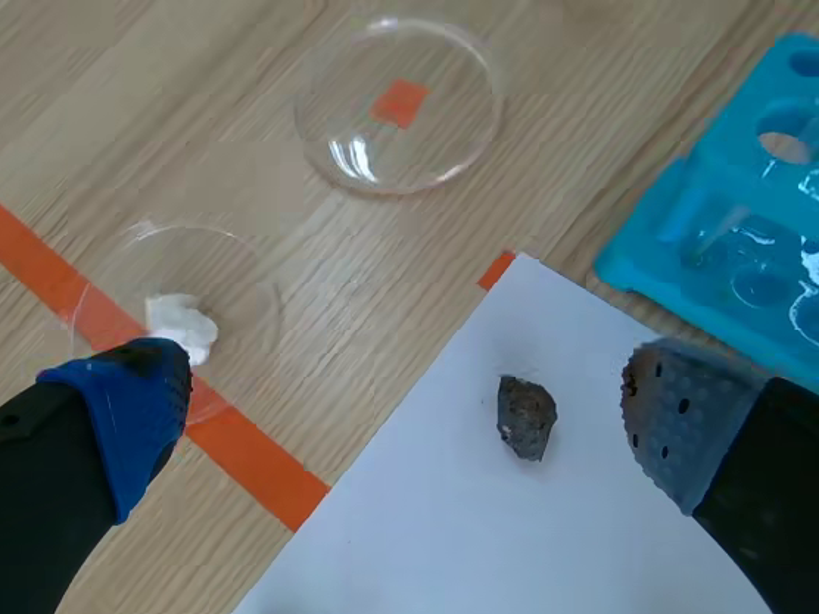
Verify: width of the small dark stone > 0.75cm? Write 1 for yes and 0 for no.
1

